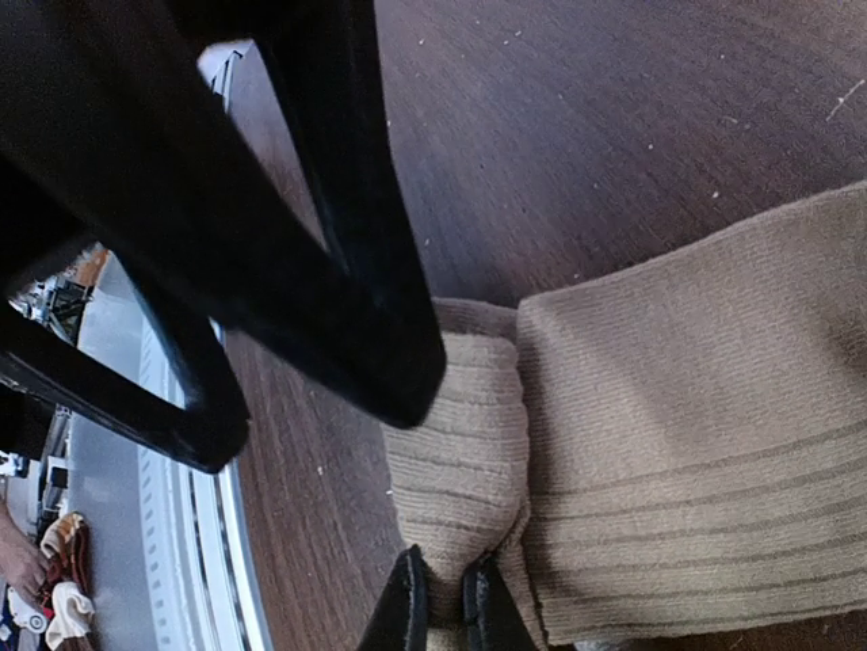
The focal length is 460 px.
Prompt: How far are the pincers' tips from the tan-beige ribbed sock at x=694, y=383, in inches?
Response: Around 2.5 in to the tan-beige ribbed sock at x=694, y=383.

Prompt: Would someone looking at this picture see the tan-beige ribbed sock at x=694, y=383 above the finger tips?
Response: Yes.

